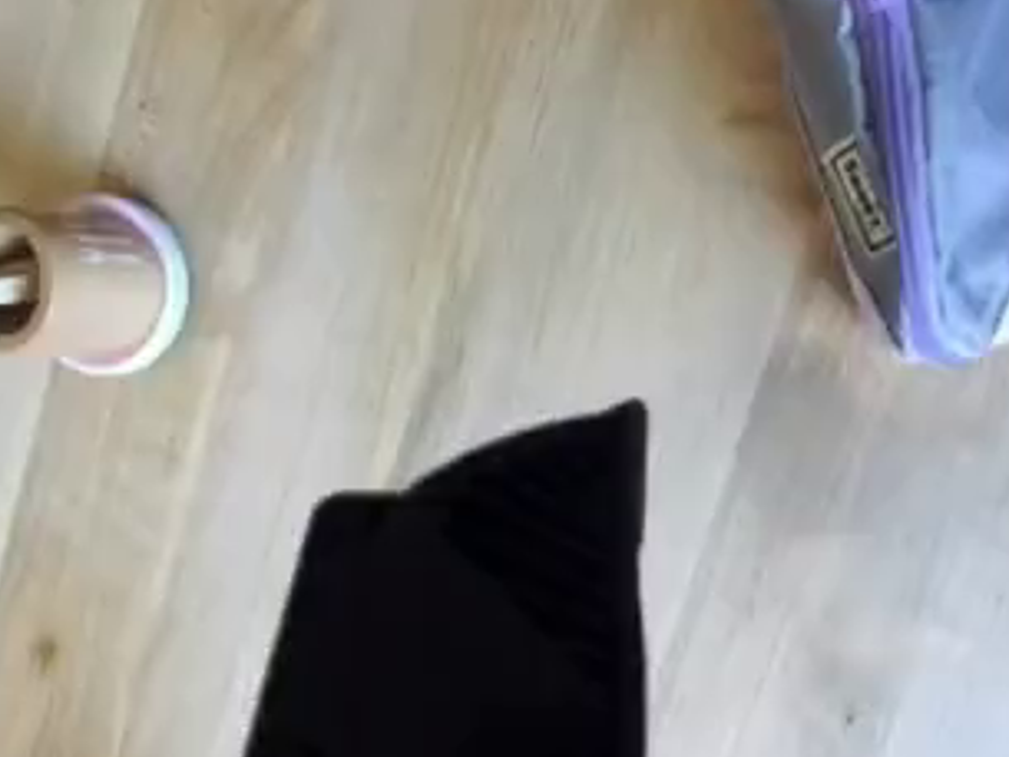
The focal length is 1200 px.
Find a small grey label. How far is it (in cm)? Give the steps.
Position in the image: (848, 173)
Edge pixels: (835, 146), (880, 252)
Span in the image = √((880 − 835)² + (252 − 146)²) = 115 px
Actual span ≈ 3.7 cm
Distance from the camera = focal length × actual span ÷ span in the image = 1200 × 3.7 ÷ 115 = 38.6 cm
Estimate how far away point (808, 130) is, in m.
0.409
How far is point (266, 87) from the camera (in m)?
0.527
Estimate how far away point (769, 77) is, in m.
0.462
